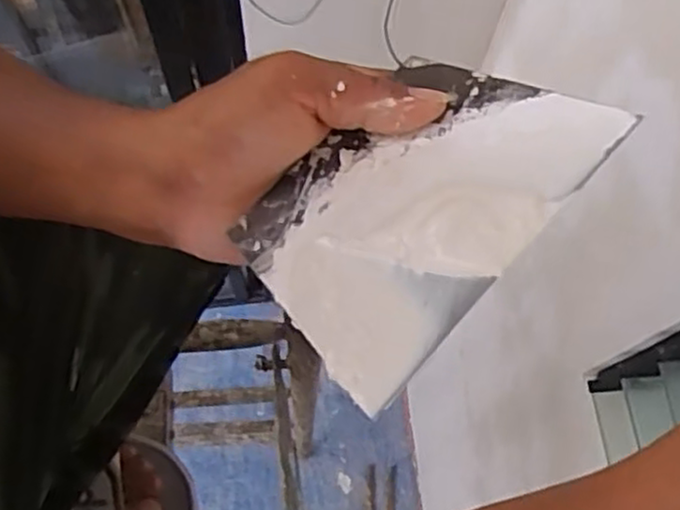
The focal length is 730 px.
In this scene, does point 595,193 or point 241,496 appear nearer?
point 595,193

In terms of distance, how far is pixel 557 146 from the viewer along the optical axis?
268 mm

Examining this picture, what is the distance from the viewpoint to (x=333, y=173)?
28.8cm

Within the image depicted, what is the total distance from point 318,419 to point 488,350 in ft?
3.412

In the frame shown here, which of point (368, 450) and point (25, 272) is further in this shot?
point (368, 450)

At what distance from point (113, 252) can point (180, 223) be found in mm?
121

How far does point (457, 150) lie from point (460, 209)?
3.7 cm

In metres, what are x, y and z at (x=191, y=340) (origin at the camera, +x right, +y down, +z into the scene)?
(-0.155, 0.090, 0.762)

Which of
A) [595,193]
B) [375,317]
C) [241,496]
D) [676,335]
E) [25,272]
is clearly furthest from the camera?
[241,496]

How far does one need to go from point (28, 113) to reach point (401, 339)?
20.8 cm

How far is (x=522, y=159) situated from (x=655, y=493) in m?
0.202

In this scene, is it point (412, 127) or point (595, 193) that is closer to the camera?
point (412, 127)

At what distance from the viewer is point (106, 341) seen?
0.401m

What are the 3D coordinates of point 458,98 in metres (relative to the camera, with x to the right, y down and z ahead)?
(0.048, -0.063, 0.293)

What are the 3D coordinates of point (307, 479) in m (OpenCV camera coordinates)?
(-0.117, 0.802, 2.595)

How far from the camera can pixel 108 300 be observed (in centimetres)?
39.2

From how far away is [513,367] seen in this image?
5.684 ft

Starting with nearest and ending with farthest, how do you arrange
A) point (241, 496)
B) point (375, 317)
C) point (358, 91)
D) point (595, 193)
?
point (375, 317) < point (358, 91) < point (595, 193) < point (241, 496)

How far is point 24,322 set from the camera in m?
0.395

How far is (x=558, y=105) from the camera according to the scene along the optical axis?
28.2cm

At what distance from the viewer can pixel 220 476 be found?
2.559 m

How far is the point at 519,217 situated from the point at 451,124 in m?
0.056

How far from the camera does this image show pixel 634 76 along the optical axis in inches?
28.34
